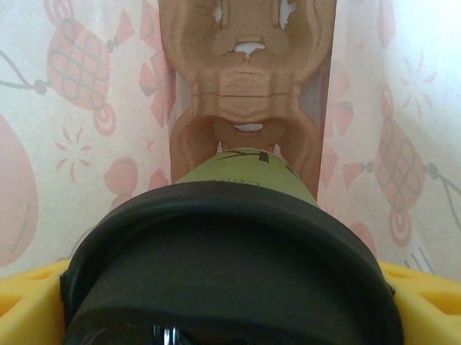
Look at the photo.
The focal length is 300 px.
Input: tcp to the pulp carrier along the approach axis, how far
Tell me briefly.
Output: Estimated 6.8 inches.
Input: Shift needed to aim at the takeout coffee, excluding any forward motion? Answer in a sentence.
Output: Go 0.1 inches to the right and 1.1 inches up.
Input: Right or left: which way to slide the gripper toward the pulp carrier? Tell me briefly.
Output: Going by the photo, right.
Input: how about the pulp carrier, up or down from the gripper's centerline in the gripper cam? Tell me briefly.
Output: Up, in the camera frame.
